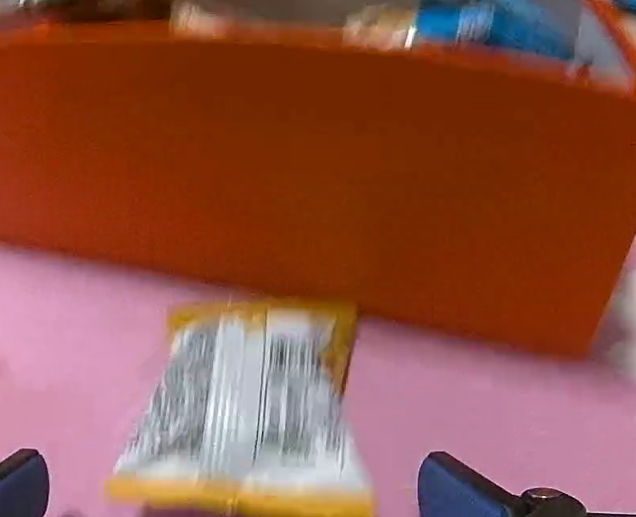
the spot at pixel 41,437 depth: 17.3 centimetres
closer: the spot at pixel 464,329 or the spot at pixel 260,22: the spot at pixel 464,329
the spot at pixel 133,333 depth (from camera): 21.0 centimetres
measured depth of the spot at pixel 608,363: 20.2 centimetres
